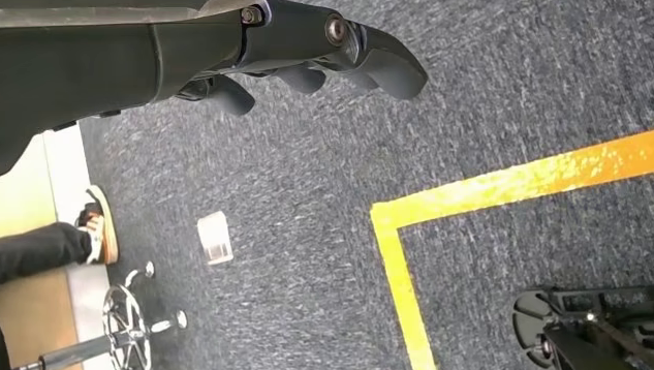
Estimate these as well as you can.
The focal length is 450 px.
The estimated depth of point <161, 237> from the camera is 1.19 m.
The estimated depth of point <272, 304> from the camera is 0.92 m.
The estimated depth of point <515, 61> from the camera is 0.56 m.
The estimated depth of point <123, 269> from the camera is 1.38 m.
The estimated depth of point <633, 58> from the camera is 0.48 m.
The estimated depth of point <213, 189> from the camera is 1.01 m.
